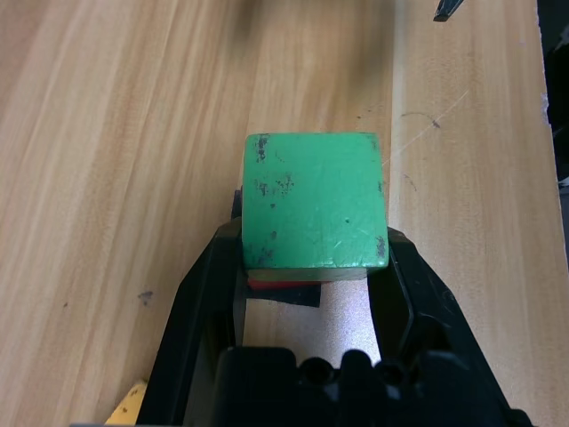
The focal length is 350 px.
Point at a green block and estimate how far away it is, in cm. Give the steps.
Pixel: (315, 224)
Opposite edges: (243, 207), (384, 207)
Span in pixels = 384 - 243 = 141 px
Actual span: about 3.8 cm
Distance from the camera = focal length * actual span / span in pixels = 350 * 3.8 / 141 = 9.4 cm
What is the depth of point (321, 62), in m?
0.209
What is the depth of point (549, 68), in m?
0.211
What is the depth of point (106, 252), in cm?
17.3
